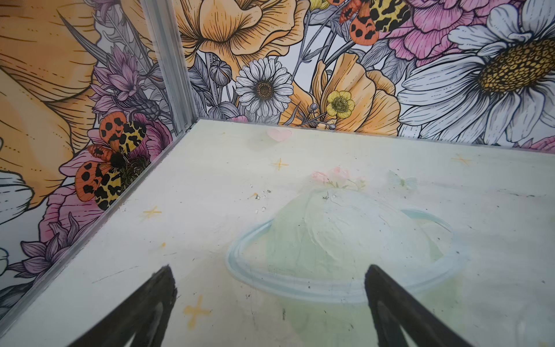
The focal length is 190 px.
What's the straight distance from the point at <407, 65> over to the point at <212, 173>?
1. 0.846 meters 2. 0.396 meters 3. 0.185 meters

2

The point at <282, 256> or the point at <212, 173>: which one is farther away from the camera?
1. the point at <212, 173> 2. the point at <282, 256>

1

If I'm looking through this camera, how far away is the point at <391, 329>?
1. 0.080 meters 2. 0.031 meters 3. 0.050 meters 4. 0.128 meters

1

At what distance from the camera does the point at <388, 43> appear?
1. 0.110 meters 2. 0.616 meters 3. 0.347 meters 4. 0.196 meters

3

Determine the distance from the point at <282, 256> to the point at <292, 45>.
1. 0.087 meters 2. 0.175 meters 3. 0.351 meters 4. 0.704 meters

3

